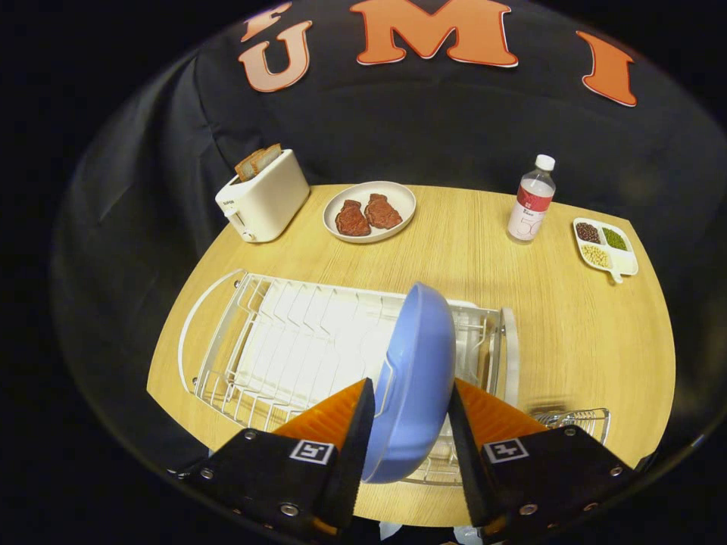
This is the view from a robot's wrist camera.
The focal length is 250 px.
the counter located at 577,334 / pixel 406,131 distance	57.4 centimetres
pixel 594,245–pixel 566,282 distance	12.4 centimetres
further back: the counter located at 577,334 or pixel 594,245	pixel 594,245
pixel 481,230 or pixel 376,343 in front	pixel 376,343
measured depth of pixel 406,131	47.7 centimetres
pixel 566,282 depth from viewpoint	30.3 centimetres
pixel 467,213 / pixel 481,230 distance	5.6 centimetres
